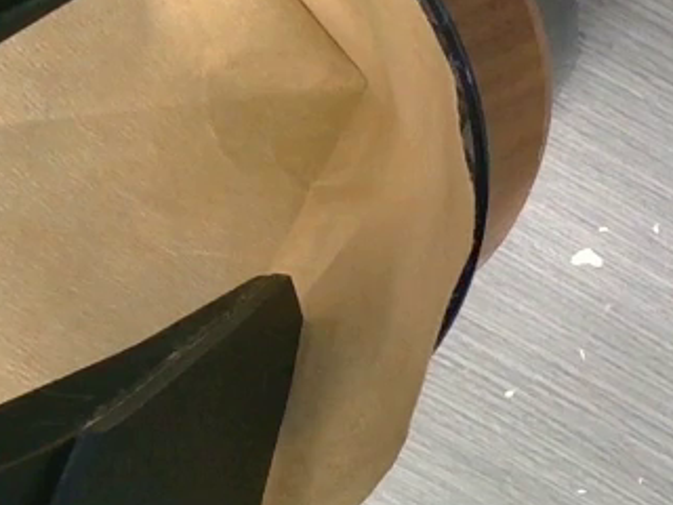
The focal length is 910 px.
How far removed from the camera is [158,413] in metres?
0.104

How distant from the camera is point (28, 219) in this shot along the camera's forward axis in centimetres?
16.0

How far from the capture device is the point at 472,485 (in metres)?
0.367

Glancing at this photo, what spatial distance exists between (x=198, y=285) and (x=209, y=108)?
30 millimetres

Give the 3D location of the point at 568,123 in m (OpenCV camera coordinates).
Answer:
(0.080, -0.045, 0.306)

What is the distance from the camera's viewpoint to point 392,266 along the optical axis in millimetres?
136

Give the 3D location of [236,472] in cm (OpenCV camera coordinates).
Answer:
(-1.2, 2.9, 13.0)

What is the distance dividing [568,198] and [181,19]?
202 mm

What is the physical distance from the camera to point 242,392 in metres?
0.131

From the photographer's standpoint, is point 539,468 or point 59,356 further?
point 539,468

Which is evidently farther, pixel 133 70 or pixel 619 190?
pixel 619 190

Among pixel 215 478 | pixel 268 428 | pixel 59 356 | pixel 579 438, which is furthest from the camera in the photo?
pixel 579 438

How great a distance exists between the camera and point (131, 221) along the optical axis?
159 millimetres

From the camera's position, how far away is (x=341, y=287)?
5.66 inches

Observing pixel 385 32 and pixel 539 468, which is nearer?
pixel 385 32

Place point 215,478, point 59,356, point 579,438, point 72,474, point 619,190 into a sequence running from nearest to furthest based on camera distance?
point 72,474, point 215,478, point 59,356, point 619,190, point 579,438

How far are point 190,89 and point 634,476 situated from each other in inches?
10.37

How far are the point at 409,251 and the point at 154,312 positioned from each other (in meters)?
0.050

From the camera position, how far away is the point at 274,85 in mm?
144

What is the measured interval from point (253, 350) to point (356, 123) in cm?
3.8

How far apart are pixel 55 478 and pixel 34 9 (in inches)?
2.69

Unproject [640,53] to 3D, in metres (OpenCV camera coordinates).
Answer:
(0.101, -0.067, 0.290)

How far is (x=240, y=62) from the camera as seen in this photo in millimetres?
144
